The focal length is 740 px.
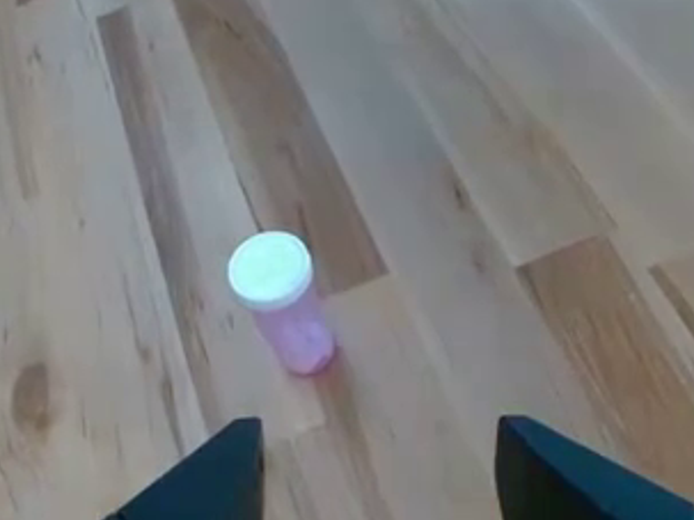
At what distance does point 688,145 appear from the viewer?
1.016 feet

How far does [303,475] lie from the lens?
25.8 centimetres

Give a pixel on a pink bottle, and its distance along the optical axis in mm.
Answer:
(278, 303), 232 mm

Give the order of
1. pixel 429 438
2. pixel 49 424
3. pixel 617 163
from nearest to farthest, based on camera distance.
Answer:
pixel 429 438
pixel 49 424
pixel 617 163

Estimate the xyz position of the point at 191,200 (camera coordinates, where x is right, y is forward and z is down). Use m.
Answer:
(-0.071, 0.337, -0.027)

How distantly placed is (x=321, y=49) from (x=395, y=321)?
16.1 cm

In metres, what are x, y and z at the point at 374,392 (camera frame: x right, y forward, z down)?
(0.010, 0.271, 0.049)

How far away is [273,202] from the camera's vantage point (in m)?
0.33

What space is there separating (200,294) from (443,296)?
10.0cm

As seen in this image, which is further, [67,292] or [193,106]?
[193,106]

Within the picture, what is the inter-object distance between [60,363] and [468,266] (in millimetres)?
171

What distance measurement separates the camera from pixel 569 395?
0.851 feet

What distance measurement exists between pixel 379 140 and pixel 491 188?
5.7 centimetres

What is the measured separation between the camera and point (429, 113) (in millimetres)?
342

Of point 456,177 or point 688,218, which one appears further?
point 456,177

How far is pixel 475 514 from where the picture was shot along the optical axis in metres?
0.24

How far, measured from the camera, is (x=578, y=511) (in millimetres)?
77

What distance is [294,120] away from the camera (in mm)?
354
